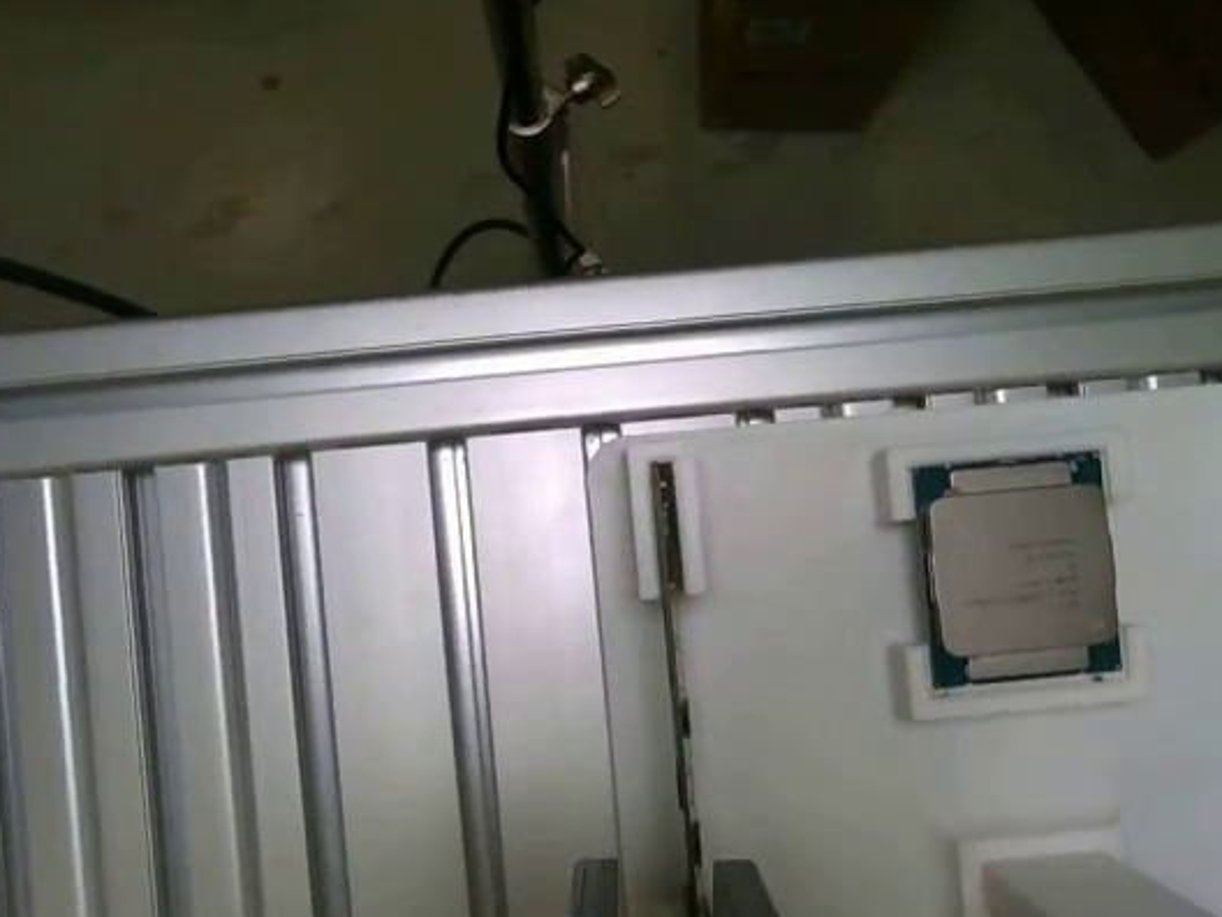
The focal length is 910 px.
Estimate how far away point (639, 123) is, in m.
1.102
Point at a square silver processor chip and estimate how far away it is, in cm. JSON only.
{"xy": [1021, 547], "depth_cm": 21.2}
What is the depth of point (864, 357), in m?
0.233
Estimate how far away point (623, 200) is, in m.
1.093
